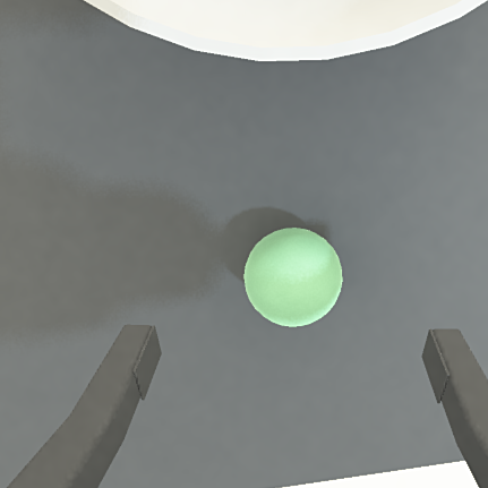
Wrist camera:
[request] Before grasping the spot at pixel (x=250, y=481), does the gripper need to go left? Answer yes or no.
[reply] Yes
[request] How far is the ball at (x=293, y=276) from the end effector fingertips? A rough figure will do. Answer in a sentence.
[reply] The straight-line distance between the gripper tips and the ball at (x=293, y=276) is 3 cm.
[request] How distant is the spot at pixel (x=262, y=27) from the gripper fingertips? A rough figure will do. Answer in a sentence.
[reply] The spot at pixel (x=262, y=27) lies roughly 9 cm from the fingertips.
